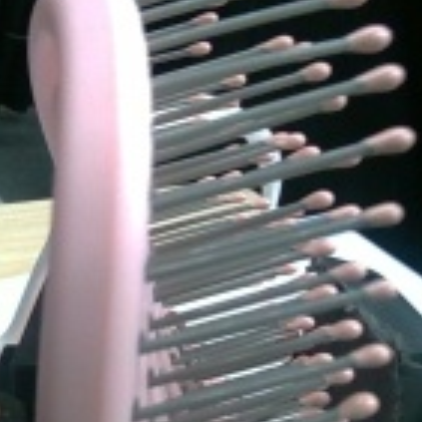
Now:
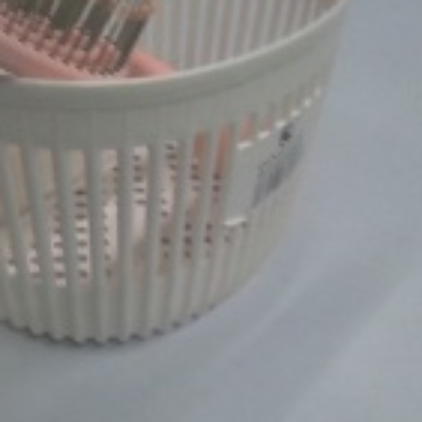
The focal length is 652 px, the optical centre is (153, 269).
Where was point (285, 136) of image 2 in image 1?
out of view
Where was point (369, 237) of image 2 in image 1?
out of view
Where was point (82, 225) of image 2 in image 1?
out of view
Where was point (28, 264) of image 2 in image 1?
out of view
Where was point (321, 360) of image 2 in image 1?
out of view
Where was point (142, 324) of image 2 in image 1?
out of view
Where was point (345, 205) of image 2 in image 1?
out of view
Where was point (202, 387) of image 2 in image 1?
out of view
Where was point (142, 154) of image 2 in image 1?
out of view
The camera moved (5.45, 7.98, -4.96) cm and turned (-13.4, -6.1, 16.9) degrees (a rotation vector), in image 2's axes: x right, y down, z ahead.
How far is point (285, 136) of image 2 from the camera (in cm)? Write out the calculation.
Same point in image 1: out of view, so can't triangulate
Depth ≈ 19.6 cm
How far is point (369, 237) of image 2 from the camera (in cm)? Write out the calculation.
Same point in image 1: out of view, so can't triangulate
Depth ≈ 27.2 cm
